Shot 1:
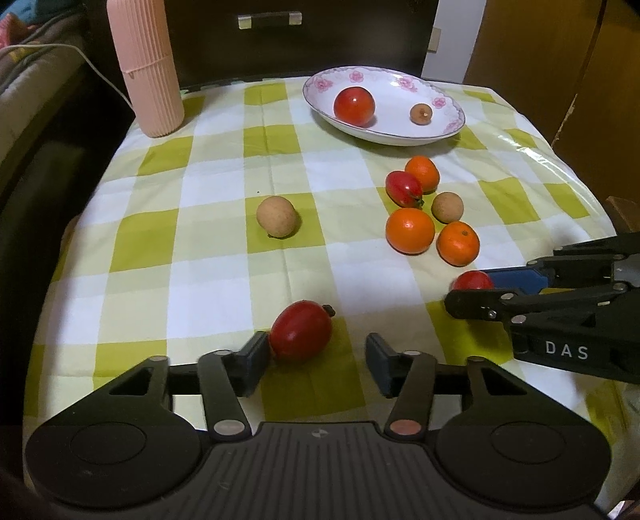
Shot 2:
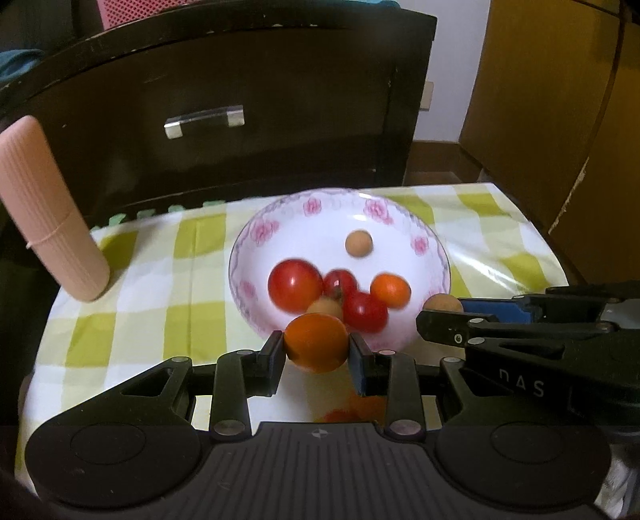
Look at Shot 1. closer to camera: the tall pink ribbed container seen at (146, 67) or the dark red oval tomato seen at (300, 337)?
the dark red oval tomato
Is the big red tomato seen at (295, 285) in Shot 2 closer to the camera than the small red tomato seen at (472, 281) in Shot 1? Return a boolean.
false
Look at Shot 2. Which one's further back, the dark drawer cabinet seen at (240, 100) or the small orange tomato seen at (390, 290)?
the dark drawer cabinet
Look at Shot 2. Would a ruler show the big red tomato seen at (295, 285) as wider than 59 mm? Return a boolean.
false
